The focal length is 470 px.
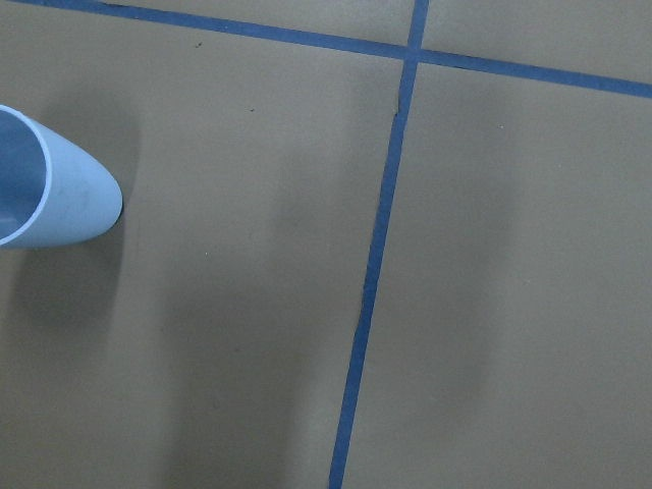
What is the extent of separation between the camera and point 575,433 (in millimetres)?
329

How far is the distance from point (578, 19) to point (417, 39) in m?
0.117

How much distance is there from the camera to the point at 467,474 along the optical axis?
0.332 m

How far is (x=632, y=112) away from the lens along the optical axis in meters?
0.337

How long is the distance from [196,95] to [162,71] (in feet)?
0.104

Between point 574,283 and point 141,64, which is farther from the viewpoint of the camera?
point 141,64

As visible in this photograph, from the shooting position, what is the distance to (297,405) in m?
0.339

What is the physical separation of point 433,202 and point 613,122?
0.463 feet

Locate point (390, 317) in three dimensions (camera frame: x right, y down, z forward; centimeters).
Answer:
(4.6, 5.4, 33.9)

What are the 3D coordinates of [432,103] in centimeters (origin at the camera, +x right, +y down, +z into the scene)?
(7.7, -10.2, 34.5)

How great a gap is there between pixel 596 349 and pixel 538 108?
0.177 m

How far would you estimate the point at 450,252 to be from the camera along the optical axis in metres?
0.339

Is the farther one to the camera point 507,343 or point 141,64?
point 141,64

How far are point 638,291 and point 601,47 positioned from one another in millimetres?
178

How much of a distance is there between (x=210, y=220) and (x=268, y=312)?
80 mm

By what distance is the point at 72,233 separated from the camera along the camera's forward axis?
0.296 metres

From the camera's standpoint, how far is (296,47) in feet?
1.151

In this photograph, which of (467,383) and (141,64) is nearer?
(467,383)

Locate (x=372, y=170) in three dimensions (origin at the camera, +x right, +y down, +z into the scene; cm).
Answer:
(3.3, -5.3, 34.4)

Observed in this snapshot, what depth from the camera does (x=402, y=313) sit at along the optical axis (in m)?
0.339

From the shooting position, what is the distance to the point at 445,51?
0.346 meters
